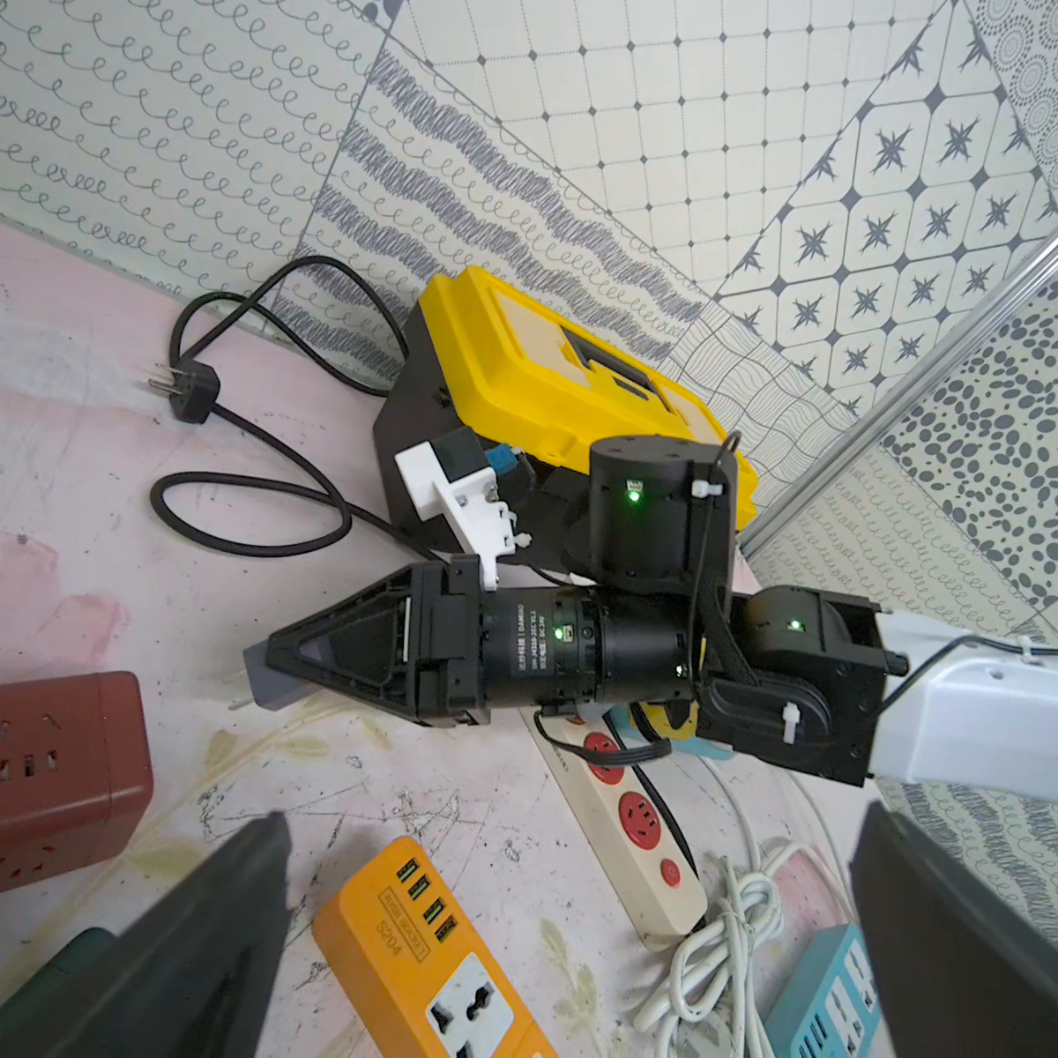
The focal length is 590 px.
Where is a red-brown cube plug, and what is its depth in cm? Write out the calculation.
Location: (43, 762)
Edges: (22, 683), (45, 877)
Size in the image = sqrt((45 - 22)^2 + (877 - 683)^2) = 195 px
Real size: about 7.0 cm
Distance = focal length * real size / size in the image = 590 * 7.0 / 195 = 21.2 cm
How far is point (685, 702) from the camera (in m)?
0.289
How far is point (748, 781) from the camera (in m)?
0.578
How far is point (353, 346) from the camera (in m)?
0.626
